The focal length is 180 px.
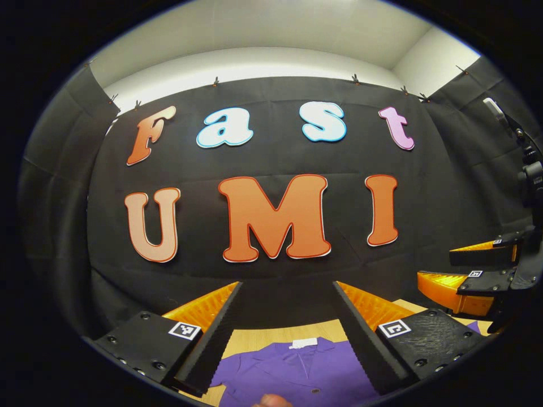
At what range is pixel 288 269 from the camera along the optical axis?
0.64m

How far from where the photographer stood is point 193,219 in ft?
2.15

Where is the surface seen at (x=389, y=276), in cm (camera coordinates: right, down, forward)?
(53.0, 38.0, 62.8)

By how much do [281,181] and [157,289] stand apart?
0.81 m

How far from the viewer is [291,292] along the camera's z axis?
2.073 ft

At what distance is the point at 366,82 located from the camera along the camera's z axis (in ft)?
2.85

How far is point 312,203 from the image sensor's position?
64.3cm

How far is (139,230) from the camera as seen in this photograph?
2.189ft

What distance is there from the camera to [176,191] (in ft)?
2.19

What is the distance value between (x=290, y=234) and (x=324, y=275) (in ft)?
0.77

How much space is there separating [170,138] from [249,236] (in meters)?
0.67

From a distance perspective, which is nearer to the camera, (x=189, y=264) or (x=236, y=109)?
(x=189, y=264)

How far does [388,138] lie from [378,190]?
0.33m

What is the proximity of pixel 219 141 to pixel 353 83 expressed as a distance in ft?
2.95

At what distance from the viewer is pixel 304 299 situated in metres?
0.63

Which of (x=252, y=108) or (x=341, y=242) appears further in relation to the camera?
(x=252, y=108)

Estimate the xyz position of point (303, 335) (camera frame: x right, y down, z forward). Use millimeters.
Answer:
(117, 624, 553)

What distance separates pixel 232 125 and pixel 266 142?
0.671 feet

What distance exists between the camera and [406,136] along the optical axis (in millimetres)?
705

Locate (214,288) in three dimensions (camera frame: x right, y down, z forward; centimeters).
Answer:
(-23.9, 39.1, 63.9)

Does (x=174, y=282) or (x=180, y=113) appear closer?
(x=174, y=282)
